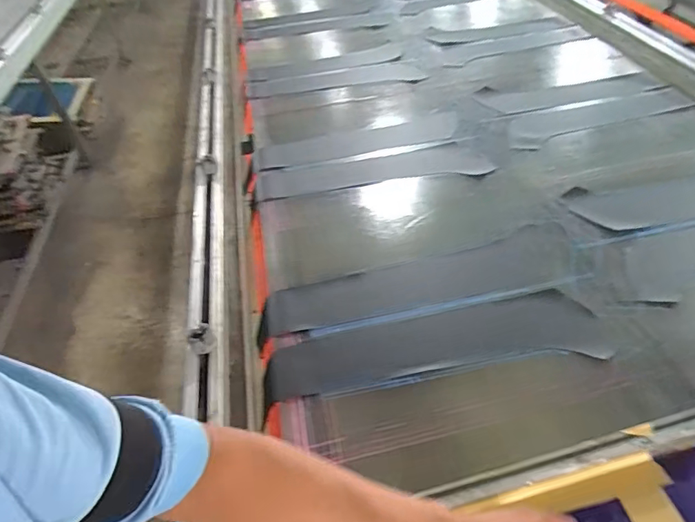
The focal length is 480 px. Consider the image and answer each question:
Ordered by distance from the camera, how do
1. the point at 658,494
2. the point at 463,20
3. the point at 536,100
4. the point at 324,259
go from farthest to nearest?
the point at 463,20 → the point at 536,100 → the point at 324,259 → the point at 658,494

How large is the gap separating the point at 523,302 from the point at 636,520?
364 mm

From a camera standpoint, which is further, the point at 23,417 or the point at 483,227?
the point at 483,227

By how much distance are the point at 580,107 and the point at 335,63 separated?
0.795 m

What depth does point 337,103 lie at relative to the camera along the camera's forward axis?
142.2 cm

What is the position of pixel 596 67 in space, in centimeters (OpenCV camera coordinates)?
(81.8, -63.4, 156.2)

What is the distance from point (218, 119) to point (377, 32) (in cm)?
83.2

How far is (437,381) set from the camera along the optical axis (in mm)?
677

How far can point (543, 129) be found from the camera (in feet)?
3.813

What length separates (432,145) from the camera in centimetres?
116.5

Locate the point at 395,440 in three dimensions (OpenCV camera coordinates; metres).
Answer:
(0.064, 0.239, 0.621)

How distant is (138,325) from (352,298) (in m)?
1.481

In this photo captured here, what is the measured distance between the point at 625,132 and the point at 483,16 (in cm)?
123.0

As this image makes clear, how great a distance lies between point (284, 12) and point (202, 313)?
5.130 feet

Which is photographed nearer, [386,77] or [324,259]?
[324,259]

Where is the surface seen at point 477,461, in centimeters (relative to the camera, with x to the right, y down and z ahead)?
(16.8, 25.9, 59.2)

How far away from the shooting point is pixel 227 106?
148.0cm

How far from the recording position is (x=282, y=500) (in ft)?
1.184

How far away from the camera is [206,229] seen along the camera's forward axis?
982mm

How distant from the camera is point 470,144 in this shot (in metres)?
1.144

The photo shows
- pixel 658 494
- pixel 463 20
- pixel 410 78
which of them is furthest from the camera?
pixel 463 20

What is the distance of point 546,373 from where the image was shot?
664 millimetres
